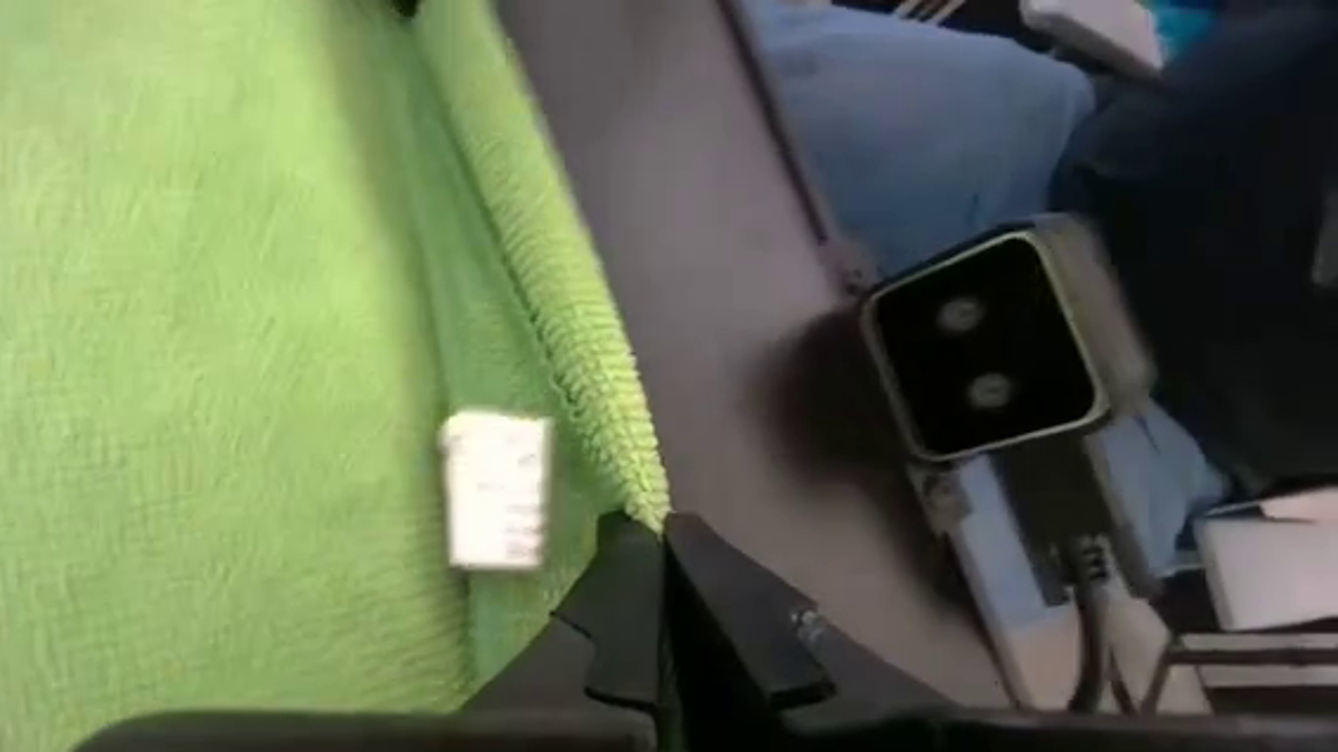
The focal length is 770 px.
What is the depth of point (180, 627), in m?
0.105
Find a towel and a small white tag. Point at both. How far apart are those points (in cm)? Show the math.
Towel: pixel (206, 240), depth ~ 11.6 cm
Small white tag: pixel (495, 445), depth ~ 11.5 cm
Difference in the image plane ~ 5.4 cm
Depth difference = 11.6 - 11.5 = 0.1 cm
Distance = sqrt(difference in the image plane**2 + depth difference**2) = sqrt(5.4**2 + 0.1**2) = 5.4 cm
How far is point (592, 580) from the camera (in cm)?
8.4
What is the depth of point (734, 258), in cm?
16.5
